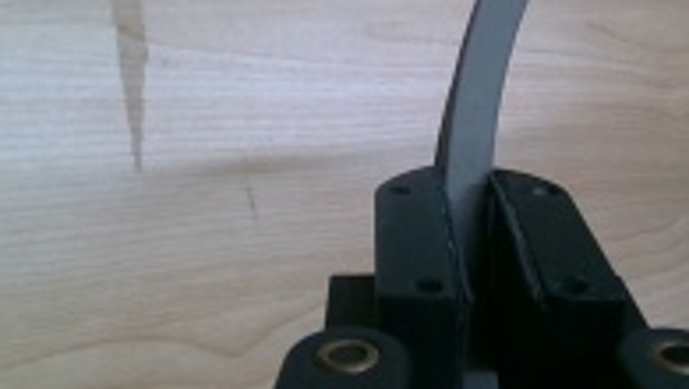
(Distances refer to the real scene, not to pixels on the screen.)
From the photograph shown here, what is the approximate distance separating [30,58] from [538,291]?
20.5 cm

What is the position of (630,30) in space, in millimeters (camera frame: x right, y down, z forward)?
(137, -78, 356)

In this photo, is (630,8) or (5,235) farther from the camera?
(630,8)

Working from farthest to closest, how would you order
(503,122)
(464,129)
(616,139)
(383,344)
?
(616,139), (503,122), (464,129), (383,344)

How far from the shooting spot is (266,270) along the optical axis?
26.2 centimetres

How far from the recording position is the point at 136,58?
0.253m

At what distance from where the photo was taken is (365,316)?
88 millimetres

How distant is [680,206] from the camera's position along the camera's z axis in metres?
0.354

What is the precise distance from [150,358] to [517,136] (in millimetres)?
170

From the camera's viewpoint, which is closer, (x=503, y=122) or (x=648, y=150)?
(x=503, y=122)

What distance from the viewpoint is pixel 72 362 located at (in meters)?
0.233

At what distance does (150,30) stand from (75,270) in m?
0.081

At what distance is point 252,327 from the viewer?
0.257 m

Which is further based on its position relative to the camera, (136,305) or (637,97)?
(637,97)

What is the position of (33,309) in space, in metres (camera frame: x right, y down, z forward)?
(-0.090, 0.034, 0.230)

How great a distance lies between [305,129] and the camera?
27.6cm

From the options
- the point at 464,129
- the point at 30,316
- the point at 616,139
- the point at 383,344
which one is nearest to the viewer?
the point at 383,344

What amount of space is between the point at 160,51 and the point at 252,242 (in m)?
0.070

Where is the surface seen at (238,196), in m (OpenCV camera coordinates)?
(-0.035, 0.001, 0.262)

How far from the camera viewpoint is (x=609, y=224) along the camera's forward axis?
0.333 meters

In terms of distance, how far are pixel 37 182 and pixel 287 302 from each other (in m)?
0.088

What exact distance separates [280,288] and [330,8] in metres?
0.105

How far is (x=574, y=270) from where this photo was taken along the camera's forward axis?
0.079 m
